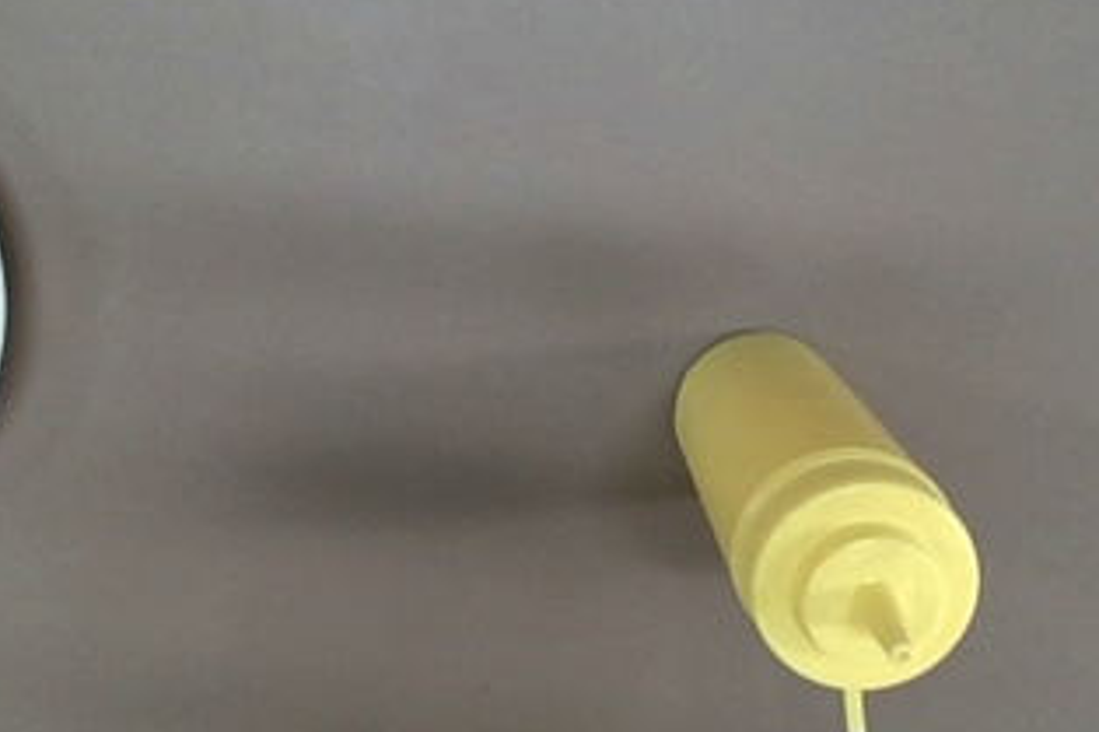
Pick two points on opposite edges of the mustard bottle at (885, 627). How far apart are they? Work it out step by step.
Real span ≈ 5.4 cm
Edges: (791, 668), (978, 589)
Span in pixels = √((978 - 791)² + (668 - 589)²) = 203 px
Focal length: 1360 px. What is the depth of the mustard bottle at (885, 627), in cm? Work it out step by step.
Distance = focal length · real span / span in pixels = 1360 · 5.4 / 203 = 36.2 cm
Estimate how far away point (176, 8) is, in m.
0.494
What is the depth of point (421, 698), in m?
0.555
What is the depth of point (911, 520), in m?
0.359
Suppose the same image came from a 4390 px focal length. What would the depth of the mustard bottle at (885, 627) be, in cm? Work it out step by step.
Distance = focal length · real span / span in pixels = 4390 · 5.4 / 203 = 116.8 cm
